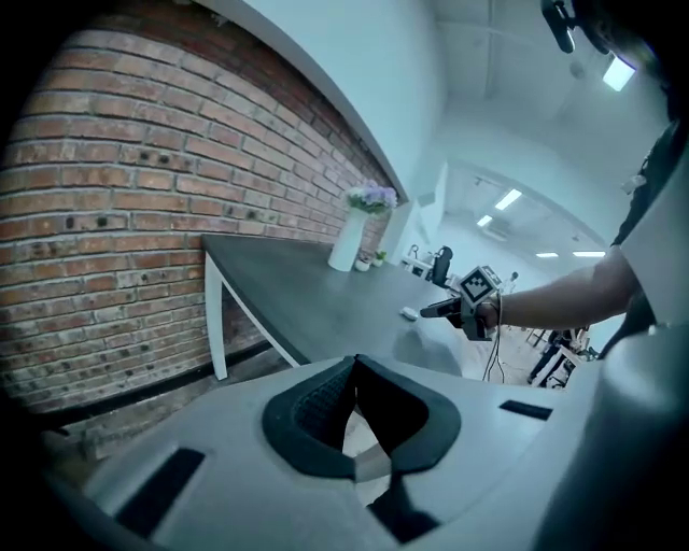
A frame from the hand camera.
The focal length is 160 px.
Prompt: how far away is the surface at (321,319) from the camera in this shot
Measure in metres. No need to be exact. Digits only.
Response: 0.30

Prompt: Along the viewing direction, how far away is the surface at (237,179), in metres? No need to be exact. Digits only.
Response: 0.45

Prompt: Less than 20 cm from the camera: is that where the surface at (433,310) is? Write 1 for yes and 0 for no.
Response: 0

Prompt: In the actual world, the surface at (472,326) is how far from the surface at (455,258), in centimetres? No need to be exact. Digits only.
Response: 537

